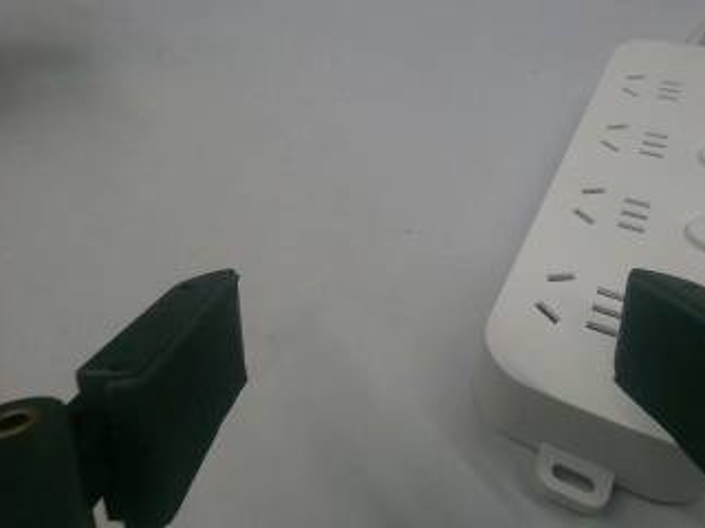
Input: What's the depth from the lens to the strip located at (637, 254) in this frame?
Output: 13.7 cm
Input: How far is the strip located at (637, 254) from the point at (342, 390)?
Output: 9.9 cm
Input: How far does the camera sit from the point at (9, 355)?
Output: 17.6 cm
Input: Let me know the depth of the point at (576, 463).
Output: 12.1 cm
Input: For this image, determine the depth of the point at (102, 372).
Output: 6.3 cm
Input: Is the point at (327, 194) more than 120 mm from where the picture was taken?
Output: Yes
